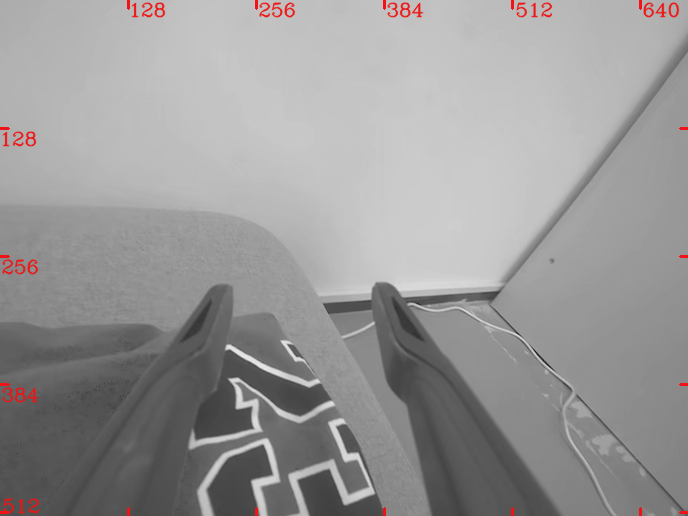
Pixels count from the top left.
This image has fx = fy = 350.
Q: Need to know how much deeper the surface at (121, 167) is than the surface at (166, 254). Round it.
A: Roughly 11 cm.
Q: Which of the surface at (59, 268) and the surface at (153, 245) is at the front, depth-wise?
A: The surface at (59, 268).
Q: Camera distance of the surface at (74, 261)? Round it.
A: Roughly 21 cm.
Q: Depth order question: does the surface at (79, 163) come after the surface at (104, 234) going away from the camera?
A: Yes.
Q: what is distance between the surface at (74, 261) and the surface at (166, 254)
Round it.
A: Roughly 6 cm.
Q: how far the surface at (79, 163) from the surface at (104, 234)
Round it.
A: Roughly 18 cm.
